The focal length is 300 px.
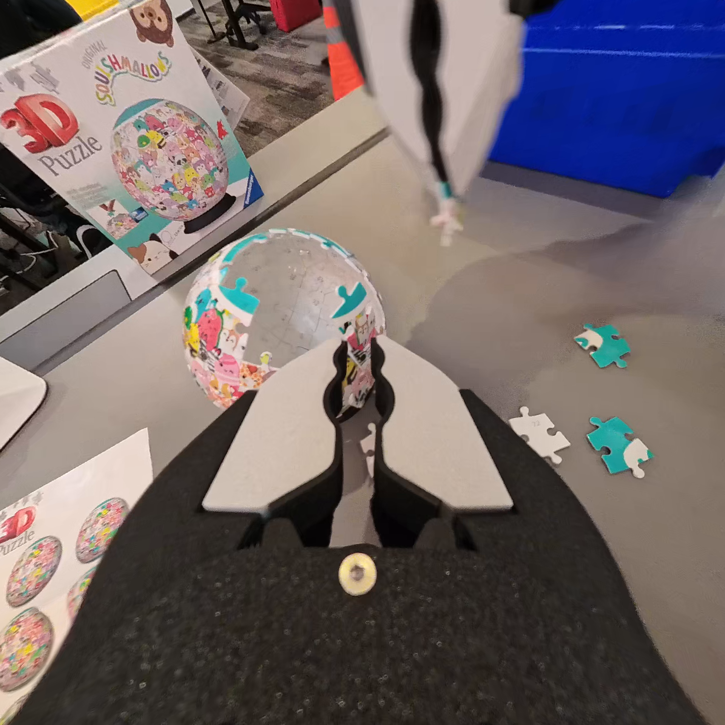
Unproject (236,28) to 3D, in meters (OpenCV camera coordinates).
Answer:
(-1.288, -3.401, 3.101)

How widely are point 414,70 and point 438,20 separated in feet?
0.08

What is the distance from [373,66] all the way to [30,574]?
1.331 feet

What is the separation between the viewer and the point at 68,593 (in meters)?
0.22

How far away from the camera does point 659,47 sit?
332 millimetres

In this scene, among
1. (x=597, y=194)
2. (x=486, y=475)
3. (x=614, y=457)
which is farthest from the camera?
(x=597, y=194)

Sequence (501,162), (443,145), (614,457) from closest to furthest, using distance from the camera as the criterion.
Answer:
(443,145)
(614,457)
(501,162)

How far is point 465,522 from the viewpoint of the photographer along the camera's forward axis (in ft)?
0.20

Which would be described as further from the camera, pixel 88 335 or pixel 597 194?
pixel 88 335

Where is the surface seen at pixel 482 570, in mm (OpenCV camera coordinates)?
(19, 34, 49)

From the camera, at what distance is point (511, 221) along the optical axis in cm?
30.7

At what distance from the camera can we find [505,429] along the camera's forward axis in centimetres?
8.1

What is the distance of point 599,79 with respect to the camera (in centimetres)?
24.2

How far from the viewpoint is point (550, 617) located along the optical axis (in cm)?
4.4

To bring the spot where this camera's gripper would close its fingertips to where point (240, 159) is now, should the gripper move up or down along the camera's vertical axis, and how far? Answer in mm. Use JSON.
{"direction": "up", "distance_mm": 250}

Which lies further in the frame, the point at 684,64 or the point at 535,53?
the point at 535,53

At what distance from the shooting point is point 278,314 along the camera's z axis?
0.14 meters

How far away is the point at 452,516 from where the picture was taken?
6.2cm

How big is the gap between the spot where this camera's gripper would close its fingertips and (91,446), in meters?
0.30

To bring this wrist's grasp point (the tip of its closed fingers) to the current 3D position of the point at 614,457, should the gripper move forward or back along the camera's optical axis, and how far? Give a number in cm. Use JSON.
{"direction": "forward", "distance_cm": 4.5}

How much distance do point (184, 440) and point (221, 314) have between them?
175 mm

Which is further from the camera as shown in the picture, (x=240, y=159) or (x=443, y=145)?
(x=240, y=159)

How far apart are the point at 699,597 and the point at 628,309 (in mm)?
183

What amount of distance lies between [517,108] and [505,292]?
0.19m

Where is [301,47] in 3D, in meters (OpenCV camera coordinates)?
(-0.573, -2.940, 2.841)

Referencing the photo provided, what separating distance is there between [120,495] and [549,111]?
508mm

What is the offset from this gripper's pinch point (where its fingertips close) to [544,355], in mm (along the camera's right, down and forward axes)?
(140, 5, 89)
